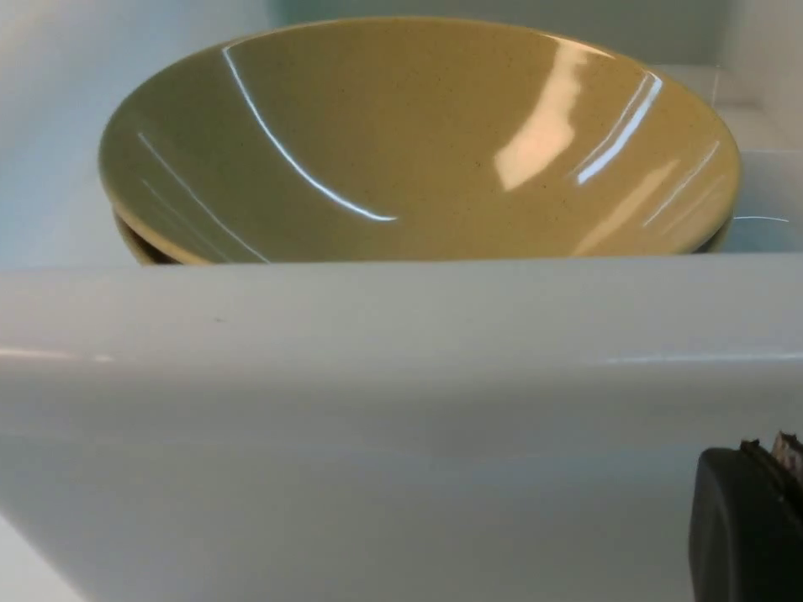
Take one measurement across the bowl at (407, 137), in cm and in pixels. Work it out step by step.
Physical size ≈ 22.6 cm
Edge pixels: (101, 143), (729, 134)
Size in the image = √((729 - 101)² + (143 - 134)²) = 628 px
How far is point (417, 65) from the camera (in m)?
0.371
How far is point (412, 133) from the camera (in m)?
0.371
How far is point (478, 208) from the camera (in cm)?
36.6
